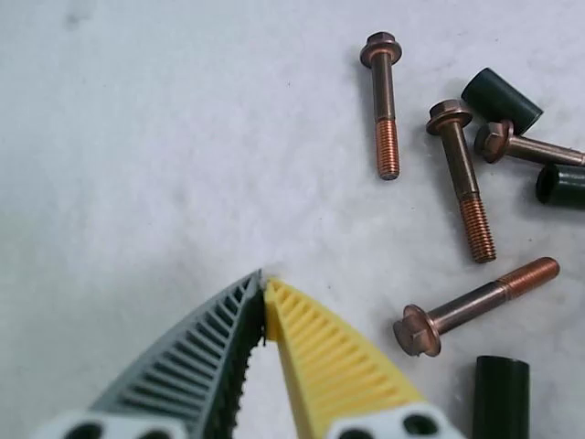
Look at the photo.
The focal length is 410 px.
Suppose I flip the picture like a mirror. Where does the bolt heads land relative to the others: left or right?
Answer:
left
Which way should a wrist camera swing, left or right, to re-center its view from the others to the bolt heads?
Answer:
right
